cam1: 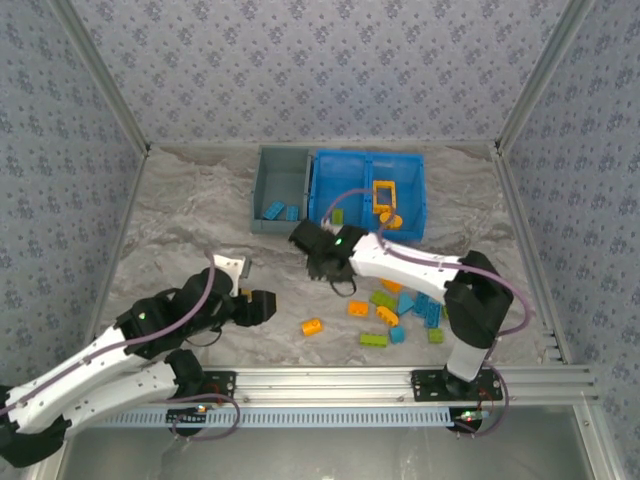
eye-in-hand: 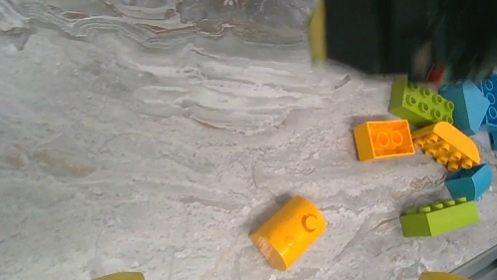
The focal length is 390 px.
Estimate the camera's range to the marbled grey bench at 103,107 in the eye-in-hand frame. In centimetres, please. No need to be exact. 26 cm.
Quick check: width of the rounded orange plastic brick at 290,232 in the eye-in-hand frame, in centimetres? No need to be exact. 3 cm.
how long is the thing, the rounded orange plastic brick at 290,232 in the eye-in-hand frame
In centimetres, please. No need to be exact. 5 cm.
